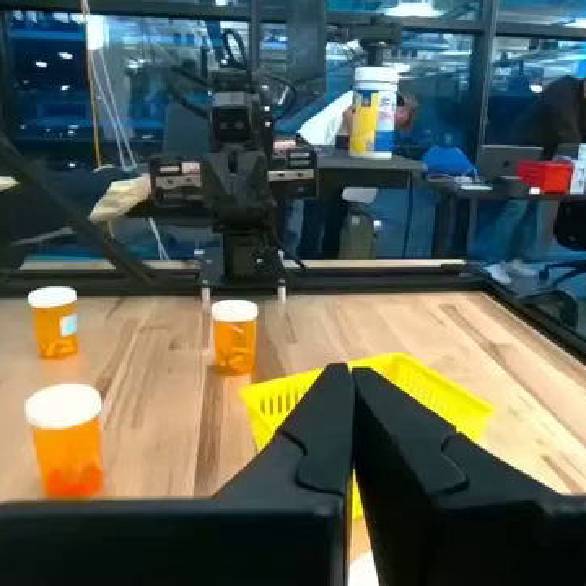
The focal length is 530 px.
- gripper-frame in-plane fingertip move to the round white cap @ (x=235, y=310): Left: 8.3 centimeters, down: 14.2 centimeters
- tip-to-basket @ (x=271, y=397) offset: Left: 3.8 centimeters, down: 15.3 centimeters, forward: 24.4 centimeters
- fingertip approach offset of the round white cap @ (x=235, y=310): 38.8 centimeters
